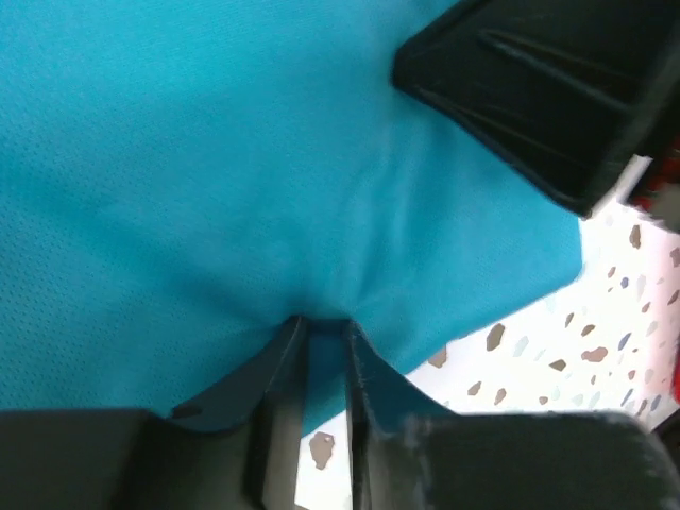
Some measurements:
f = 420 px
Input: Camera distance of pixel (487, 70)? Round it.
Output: 4 in.
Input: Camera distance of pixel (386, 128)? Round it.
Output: 6 in.
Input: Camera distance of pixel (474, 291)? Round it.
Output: 7 in.
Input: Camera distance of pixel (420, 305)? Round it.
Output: 6 in.
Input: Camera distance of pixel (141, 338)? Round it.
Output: 5 in.
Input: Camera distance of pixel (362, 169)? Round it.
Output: 6 in.
